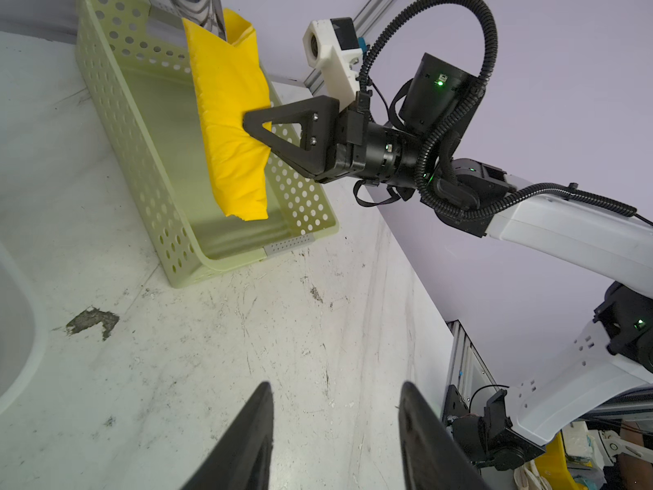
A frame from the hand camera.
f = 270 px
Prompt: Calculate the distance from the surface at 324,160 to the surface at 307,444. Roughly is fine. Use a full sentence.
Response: The vector from the surface at 324,160 to the surface at 307,444 has a length of 0.29 metres.

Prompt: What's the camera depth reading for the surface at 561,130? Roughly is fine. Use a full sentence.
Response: The range from the camera to the surface at 561,130 is 0.52 metres.

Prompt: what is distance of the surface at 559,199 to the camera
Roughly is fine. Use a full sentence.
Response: From the viewpoint of this photo, the surface at 559,199 is 0.25 metres away.

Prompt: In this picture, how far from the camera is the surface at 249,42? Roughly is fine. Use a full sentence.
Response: In this image, the depth of the surface at 249,42 is roughly 0.25 metres.

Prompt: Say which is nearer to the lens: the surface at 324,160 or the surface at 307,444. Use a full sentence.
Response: Between the surface at 324,160 and the surface at 307,444, the one closer to the camera is the surface at 324,160.

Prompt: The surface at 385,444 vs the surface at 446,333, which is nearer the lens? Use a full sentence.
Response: Between the surface at 385,444 and the surface at 446,333, the one closer to the camera is the surface at 385,444.

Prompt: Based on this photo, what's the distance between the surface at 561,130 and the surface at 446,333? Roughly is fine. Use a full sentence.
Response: Measured in 3D, the distance from the surface at 561,130 to the surface at 446,333 is 0.48 metres.

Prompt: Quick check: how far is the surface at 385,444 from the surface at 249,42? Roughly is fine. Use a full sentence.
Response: The 3D distance between the surface at 385,444 and the surface at 249,42 comes to 0.49 metres.

